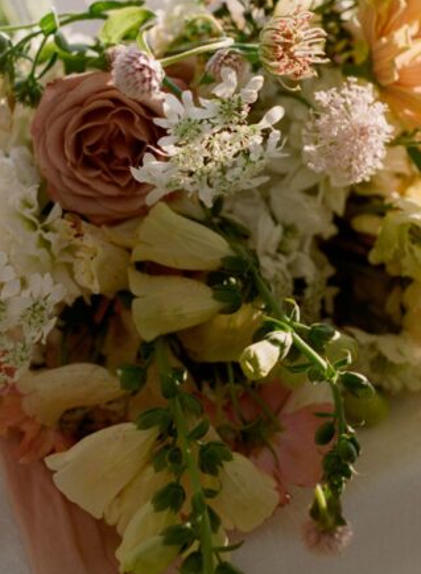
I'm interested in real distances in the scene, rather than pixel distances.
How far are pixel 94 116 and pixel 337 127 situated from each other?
0.11 m

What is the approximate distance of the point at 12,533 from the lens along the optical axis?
84 cm

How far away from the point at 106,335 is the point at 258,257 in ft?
0.31

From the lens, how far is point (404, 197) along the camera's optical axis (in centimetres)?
83

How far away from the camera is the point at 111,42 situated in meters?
0.79

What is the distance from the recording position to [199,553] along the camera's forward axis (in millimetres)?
702

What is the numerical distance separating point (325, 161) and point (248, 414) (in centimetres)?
15

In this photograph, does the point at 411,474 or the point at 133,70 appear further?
the point at 411,474

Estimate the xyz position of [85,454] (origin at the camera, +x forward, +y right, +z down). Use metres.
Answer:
(0.74, -0.06, 0.08)

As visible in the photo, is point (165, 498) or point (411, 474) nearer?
point (165, 498)

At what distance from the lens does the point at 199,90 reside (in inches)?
30.2

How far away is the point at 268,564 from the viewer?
0.83 metres

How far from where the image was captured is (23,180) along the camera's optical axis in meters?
0.79

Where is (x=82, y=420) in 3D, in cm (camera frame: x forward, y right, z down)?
(83, -7, 7)

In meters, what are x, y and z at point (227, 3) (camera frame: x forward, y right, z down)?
(0.86, 0.01, -0.15)

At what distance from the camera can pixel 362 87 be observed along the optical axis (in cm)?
76

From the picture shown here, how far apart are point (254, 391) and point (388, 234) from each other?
0.34 ft

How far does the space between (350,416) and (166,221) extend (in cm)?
17

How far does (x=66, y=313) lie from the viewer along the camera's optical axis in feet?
2.73
